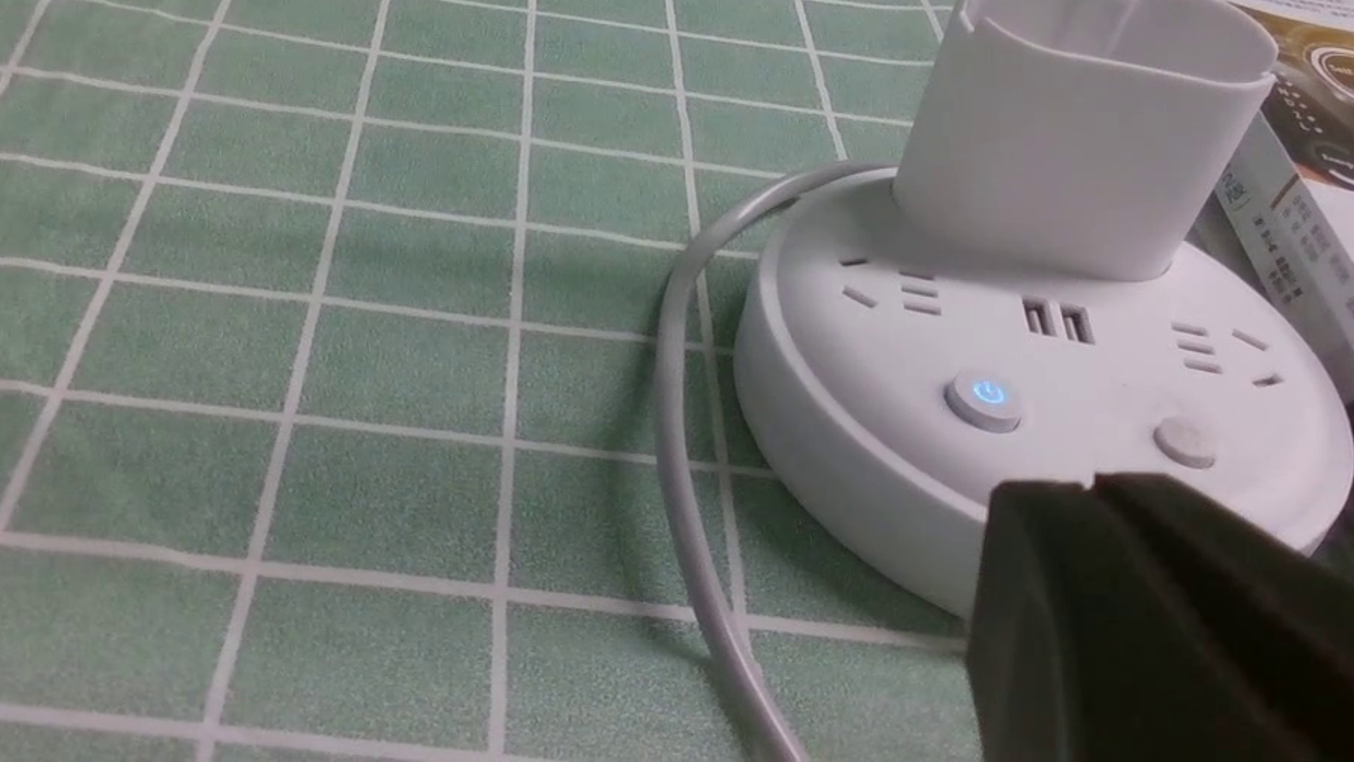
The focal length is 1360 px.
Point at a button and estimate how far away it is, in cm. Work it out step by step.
Position in the image: (982, 398)
Edges: (949, 383), (1019, 418)
Size in the image = √((1019 − 949)² + (418 − 383)²) = 78 px
True size ≈ 1.6 cm
Distance = focal length × true size ÷ size in the image = 1360 × 1.6 ÷ 78 = 27.9 cm
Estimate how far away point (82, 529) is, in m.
0.279
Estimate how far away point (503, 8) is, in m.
0.476
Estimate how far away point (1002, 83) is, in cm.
30.8
